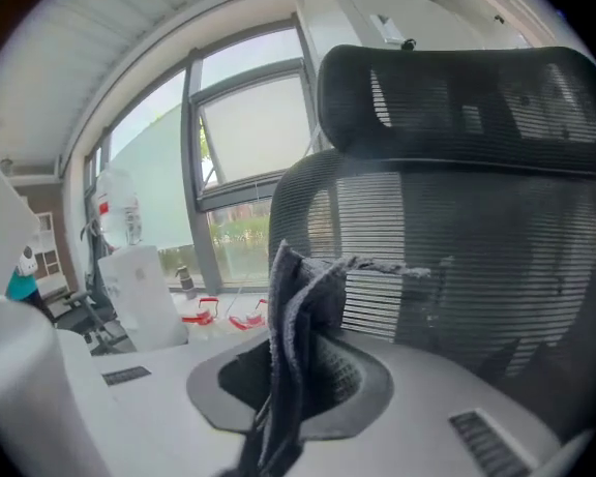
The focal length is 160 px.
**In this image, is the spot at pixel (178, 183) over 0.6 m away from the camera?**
Yes

